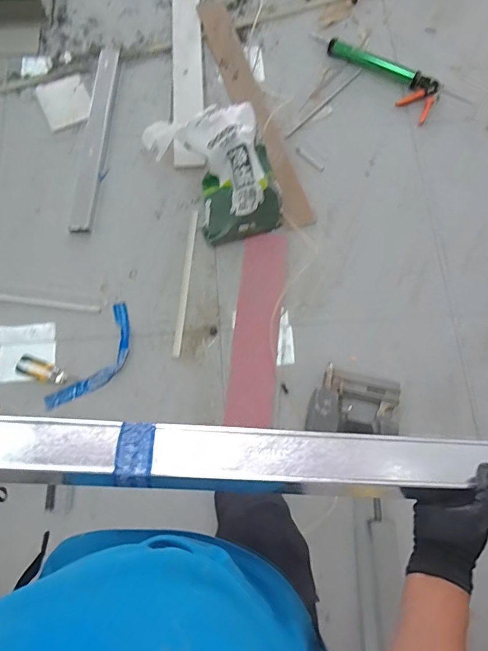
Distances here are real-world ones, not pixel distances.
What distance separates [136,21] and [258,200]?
803 millimetres

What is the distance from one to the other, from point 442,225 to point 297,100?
658 mm

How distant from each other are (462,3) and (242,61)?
2.570 feet

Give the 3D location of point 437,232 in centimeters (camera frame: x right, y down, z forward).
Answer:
(61.6, -29.8, 137.1)

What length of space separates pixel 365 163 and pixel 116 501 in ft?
4.27

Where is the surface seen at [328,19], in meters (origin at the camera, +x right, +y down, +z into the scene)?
(0.298, -1.079, 1.516)

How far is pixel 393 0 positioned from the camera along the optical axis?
4.949 ft

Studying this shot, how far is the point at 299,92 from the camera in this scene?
1507 millimetres

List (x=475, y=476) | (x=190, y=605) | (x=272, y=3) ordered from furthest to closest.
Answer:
(x=272, y=3)
(x=475, y=476)
(x=190, y=605)

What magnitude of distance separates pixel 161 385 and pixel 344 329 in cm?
60.0

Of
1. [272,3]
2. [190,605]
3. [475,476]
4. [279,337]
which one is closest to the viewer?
[190,605]

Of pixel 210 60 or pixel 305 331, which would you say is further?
pixel 210 60

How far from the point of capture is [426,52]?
148.1cm

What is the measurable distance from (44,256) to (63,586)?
128.1 cm

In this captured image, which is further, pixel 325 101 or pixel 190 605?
pixel 325 101

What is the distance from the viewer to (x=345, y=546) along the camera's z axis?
3.889 ft

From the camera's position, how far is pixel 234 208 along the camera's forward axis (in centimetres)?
136.0

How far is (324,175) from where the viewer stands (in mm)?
1441

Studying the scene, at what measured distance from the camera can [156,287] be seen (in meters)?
1.40

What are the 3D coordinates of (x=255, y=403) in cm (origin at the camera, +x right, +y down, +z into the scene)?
(3.6, 23.8, 130.9)

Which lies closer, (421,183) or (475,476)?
(475,476)

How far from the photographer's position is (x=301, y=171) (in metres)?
1.45

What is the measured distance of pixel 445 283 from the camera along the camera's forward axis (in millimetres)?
1371
